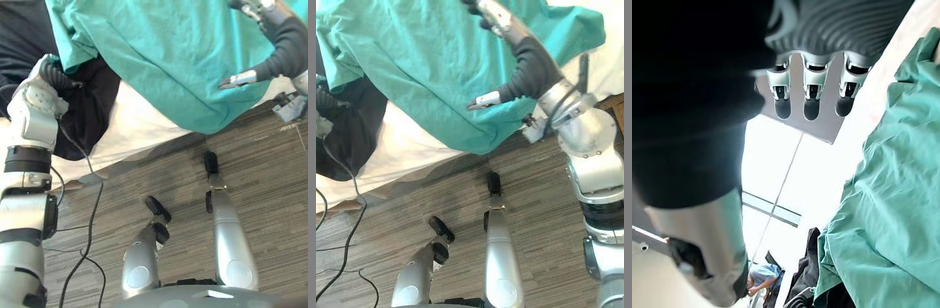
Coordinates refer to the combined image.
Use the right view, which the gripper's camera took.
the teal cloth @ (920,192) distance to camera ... 8.0 inches.
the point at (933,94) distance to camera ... 9.3 inches.
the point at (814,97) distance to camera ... 6.5 inches.
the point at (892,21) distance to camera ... 2.6 inches.
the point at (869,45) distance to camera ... 2.9 inches.
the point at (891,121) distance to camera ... 12.7 inches.
